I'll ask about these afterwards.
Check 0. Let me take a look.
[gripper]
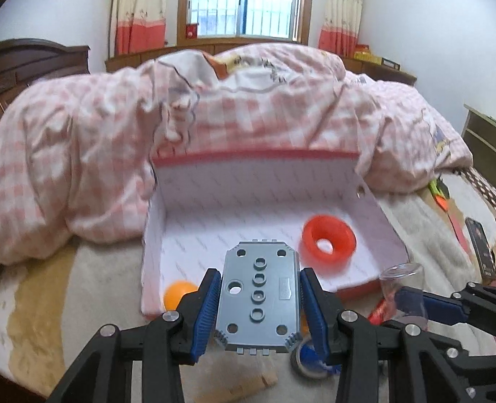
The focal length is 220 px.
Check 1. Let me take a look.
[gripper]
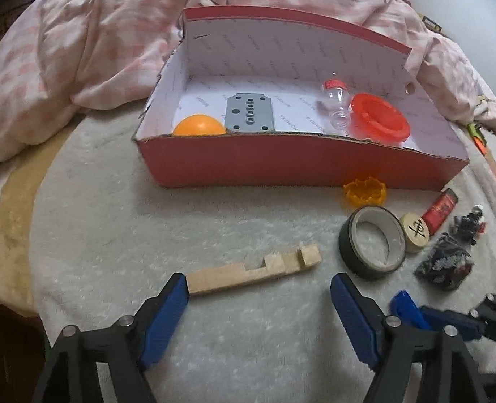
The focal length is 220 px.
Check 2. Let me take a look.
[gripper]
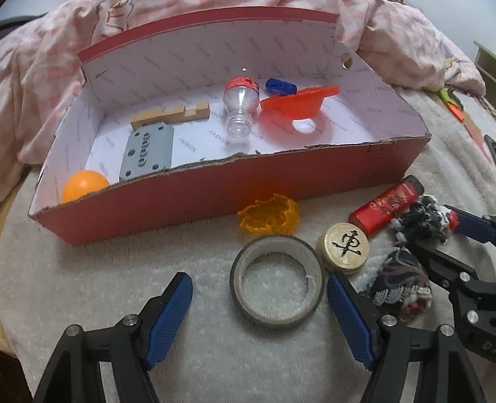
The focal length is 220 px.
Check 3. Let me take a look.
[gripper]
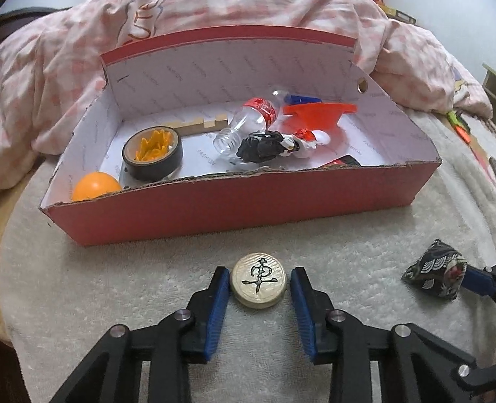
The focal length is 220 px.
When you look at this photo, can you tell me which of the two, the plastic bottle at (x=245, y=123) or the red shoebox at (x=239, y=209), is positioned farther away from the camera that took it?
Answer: As for the plastic bottle at (x=245, y=123) and the red shoebox at (x=239, y=209), the farther away is the plastic bottle.
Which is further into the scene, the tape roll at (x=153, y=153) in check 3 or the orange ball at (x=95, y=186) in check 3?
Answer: Seen from the camera, of the tape roll at (x=153, y=153) in check 3 and the orange ball at (x=95, y=186) in check 3 the further one is the tape roll.
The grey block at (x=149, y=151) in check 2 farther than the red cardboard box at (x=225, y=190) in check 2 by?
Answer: The depth gap between the red cardboard box at (x=225, y=190) in check 2 and the farther grey block at (x=149, y=151) in check 2 is 43 millimeters.
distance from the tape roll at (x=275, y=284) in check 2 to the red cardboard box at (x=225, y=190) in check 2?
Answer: As the crow flies, the tape roll at (x=275, y=284) in check 2 to the red cardboard box at (x=225, y=190) in check 2 is 58 millimeters.
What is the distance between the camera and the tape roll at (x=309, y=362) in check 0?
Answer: Judging by eye, the tape roll at (x=309, y=362) in check 0 is 155 millimeters from the camera.
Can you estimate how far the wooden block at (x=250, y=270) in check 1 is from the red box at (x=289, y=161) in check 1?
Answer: The actual distance between the red box at (x=289, y=161) in check 1 and the wooden block at (x=250, y=270) in check 1 is close to 70 millimeters.
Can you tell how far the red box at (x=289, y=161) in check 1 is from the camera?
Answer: The distance between the lens and the red box at (x=289, y=161) in check 1 is 135 millimeters.
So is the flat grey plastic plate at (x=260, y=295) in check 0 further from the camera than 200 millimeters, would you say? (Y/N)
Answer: N.
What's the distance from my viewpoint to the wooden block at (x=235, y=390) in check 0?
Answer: The z-distance from the camera to the wooden block at (x=235, y=390) in check 0 is 139 millimeters.
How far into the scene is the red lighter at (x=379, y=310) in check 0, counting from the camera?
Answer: The red lighter at (x=379, y=310) in check 0 appears at a camera distance of 191 millimeters.
